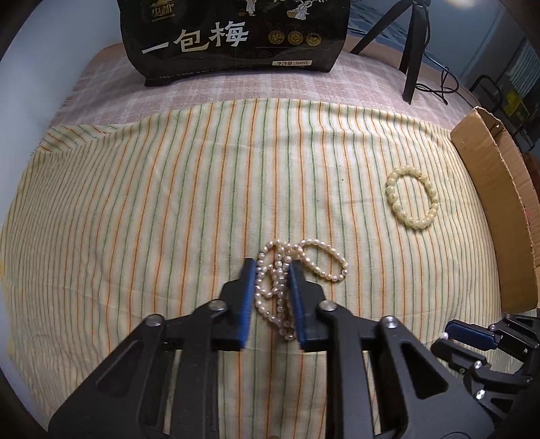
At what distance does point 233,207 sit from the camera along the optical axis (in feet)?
0.43

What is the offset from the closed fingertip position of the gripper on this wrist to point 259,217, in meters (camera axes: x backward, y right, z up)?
(0.000, -0.006, 0.032)

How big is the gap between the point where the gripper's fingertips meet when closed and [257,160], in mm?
74

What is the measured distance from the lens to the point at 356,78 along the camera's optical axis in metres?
0.21

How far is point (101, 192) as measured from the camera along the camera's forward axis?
0.411ft

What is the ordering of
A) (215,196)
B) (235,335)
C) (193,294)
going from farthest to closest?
(215,196) > (193,294) > (235,335)

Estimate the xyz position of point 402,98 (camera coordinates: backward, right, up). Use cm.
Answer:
(-21.0, 18.1, 15.6)

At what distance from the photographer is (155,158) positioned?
0.14m

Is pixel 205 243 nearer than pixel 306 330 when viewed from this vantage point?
No

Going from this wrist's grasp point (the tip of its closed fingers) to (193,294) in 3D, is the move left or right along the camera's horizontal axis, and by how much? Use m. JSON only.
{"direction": "left", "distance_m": 0.045}

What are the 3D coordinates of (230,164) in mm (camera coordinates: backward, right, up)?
(-142, -28, 34)

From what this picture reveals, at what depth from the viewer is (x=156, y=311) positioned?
10.3 cm

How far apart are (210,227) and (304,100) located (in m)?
0.14

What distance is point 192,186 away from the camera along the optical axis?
5.29 inches

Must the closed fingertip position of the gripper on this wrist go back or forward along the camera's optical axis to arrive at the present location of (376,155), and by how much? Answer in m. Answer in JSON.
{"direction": "forward", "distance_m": 0.027}

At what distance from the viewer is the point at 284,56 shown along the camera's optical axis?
18.1cm

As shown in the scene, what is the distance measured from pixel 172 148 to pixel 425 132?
0.852ft

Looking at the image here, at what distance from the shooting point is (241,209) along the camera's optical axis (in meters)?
0.13

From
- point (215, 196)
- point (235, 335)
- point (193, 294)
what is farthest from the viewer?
point (215, 196)

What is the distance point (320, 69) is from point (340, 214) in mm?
188

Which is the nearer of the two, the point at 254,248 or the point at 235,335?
the point at 235,335

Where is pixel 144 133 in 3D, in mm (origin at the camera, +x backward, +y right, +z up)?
(-147, -109, 69)

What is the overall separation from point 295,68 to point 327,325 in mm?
248

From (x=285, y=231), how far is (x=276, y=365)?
0.277 ft

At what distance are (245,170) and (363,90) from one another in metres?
0.18

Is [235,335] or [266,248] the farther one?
[266,248]

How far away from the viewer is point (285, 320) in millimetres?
110
